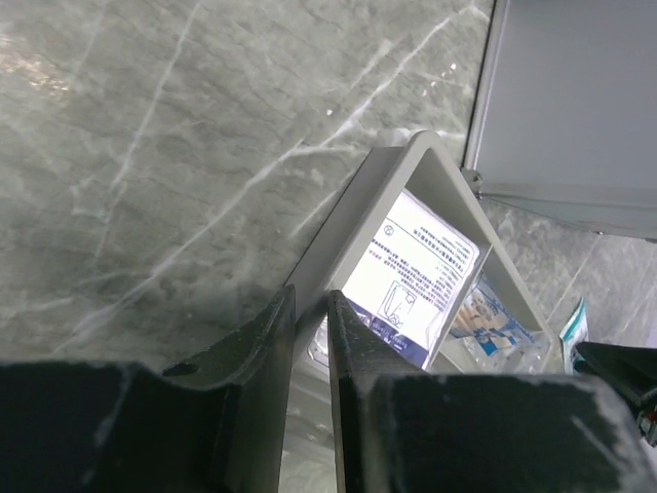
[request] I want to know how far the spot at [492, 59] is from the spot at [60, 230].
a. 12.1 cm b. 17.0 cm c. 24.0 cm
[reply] c. 24.0 cm
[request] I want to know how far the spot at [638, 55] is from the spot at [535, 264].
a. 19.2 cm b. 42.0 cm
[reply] a. 19.2 cm
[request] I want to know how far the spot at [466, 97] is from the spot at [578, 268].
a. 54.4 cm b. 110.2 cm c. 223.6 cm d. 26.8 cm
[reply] d. 26.8 cm
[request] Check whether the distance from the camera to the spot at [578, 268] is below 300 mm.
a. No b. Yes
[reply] a. No
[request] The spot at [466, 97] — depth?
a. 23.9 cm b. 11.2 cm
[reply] a. 23.9 cm
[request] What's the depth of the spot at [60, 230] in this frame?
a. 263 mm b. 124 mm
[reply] b. 124 mm
